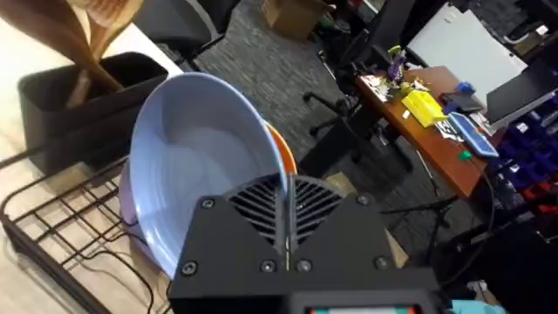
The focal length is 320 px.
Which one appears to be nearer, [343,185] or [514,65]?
[343,185]

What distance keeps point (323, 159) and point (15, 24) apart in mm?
1525

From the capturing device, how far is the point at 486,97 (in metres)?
2.424

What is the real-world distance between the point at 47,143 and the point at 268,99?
208.7cm

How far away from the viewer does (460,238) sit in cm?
236.1

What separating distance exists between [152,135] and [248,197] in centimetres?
11.2

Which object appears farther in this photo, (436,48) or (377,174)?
(436,48)

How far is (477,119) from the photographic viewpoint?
2.019 m

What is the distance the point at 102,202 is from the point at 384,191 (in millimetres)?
2297

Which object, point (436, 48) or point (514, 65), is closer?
point (514, 65)

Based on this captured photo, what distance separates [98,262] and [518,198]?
3757mm

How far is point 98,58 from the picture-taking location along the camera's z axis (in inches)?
13.59

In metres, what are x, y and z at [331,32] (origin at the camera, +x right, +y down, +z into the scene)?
(0.567, -1.389, 3.706)

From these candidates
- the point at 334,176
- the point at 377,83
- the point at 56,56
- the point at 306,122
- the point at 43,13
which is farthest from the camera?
the point at 306,122

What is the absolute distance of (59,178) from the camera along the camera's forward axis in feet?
1.245

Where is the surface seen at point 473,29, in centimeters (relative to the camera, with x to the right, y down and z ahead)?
(163.0, -105.1, 271.9)

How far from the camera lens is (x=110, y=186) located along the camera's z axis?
0.405 m

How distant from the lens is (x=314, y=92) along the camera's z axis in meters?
2.798

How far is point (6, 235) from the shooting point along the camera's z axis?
0.320m

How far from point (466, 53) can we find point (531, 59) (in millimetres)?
660

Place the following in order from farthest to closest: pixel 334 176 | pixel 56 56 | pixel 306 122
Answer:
pixel 306 122, pixel 334 176, pixel 56 56

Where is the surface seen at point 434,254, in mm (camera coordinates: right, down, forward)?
(1075, 725, 2259)

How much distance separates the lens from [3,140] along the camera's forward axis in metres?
0.373
